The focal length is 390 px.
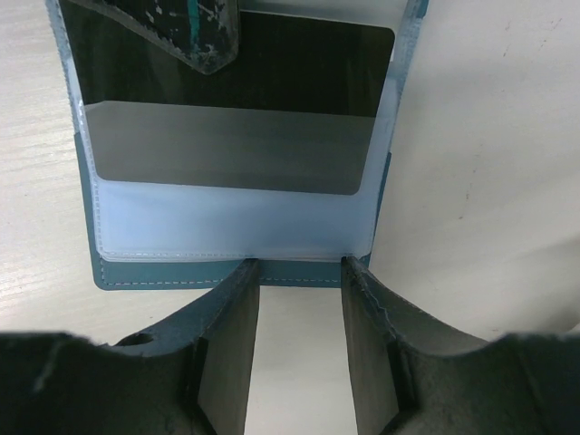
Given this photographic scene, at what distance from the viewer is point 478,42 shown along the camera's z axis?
0.414 feet

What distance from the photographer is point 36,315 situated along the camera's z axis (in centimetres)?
15.6

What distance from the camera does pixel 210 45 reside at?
10.1cm

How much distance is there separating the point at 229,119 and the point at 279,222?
3.9 centimetres

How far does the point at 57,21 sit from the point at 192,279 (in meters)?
0.091

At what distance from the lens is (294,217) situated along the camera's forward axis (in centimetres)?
13.7

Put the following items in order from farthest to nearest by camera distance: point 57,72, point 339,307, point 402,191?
point 339,307 → point 402,191 → point 57,72

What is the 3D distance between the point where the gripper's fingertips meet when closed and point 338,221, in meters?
0.023

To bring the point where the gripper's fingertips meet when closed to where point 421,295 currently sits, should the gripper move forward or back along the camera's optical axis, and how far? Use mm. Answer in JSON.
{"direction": "forward", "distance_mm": 22}

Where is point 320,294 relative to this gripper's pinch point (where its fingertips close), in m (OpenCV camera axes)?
(0.009, 0.016, 0.016)

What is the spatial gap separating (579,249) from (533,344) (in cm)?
17.5

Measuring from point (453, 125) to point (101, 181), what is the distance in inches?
4.74

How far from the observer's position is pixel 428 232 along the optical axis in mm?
157

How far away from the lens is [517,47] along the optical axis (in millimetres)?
128

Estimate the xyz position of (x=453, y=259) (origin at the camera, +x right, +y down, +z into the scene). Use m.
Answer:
(0.070, 0.018, 0.165)

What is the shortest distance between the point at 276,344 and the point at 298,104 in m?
0.108

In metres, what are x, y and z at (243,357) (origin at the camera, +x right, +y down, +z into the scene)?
(-0.012, 0.037, 0.104)

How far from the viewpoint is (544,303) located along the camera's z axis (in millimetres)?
182

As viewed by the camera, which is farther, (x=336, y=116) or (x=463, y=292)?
(x=463, y=292)

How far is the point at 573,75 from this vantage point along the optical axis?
0.134 metres

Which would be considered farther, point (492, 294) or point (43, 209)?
point (492, 294)

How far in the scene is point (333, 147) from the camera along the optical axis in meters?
0.126

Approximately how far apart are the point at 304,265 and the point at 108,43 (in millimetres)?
94

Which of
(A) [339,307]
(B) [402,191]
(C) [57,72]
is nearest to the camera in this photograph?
(C) [57,72]

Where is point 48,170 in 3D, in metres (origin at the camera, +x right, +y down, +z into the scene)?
(-0.080, -0.015, 0.131)

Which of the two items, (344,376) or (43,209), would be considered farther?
(344,376)

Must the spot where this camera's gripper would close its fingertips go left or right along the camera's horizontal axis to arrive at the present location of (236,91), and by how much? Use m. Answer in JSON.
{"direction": "left", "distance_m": 0.019}
